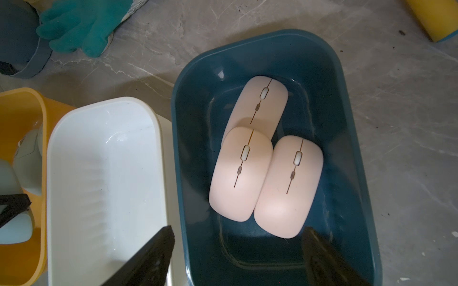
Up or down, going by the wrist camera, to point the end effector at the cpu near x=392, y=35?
not in frame
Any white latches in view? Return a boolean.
false
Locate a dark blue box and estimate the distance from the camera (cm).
x=347, y=148, 13.9 centimetres
